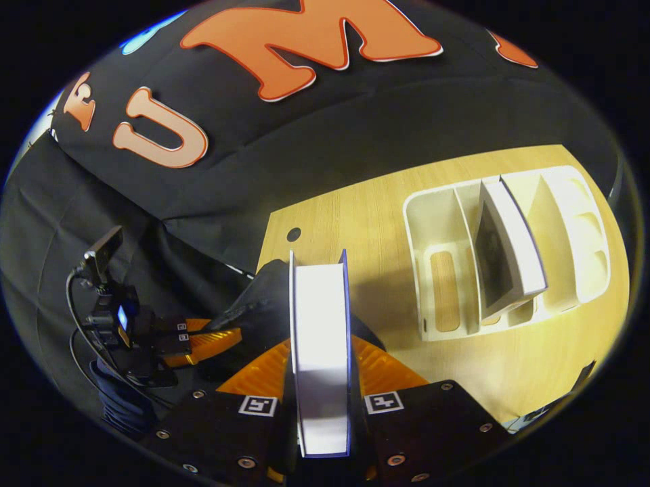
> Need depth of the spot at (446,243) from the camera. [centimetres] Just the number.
42.0
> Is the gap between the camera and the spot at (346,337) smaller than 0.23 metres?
Yes
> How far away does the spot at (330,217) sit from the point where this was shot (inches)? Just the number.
25.7
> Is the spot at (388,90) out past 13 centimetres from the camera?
Yes
